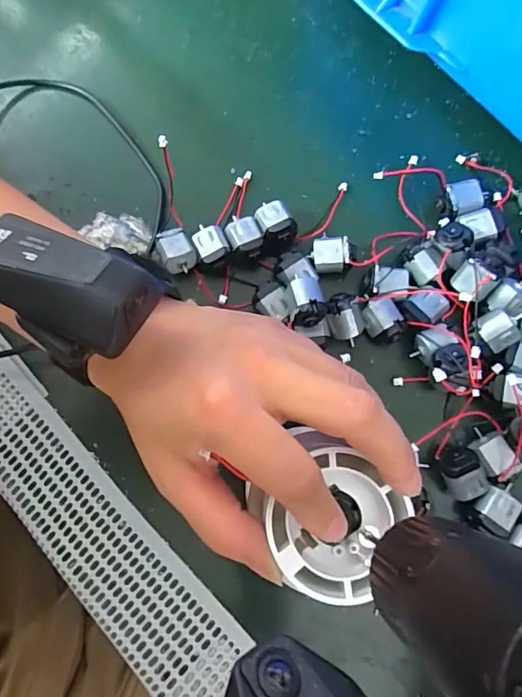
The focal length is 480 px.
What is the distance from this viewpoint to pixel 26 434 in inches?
10.46

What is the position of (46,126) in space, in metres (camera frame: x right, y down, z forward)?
(-0.143, -0.147, 0.301)

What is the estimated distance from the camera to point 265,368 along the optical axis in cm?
17.1

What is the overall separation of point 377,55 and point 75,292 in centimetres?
25.7

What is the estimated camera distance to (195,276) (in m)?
0.285

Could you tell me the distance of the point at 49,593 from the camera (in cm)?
33.0

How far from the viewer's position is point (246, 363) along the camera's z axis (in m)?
0.171

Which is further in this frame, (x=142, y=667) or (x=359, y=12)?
(x=359, y=12)

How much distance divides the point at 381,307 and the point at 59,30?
28.4 cm

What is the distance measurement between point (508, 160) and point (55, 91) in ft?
0.936

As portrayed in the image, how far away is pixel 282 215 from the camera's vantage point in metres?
0.270

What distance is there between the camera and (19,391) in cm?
26.8

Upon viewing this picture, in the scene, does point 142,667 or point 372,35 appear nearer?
point 142,667

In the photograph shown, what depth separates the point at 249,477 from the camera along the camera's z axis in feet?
0.546

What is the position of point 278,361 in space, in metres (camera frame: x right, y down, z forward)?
(0.006, 0.004, 0.174)

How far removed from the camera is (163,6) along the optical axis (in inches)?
12.21

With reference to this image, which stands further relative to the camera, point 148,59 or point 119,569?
point 148,59

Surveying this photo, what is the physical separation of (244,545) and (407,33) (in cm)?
28.1

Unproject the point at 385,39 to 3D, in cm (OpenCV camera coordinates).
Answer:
(7.5, -18.9, 29.1)

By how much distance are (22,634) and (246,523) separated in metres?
0.221

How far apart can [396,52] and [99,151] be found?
0.643 ft
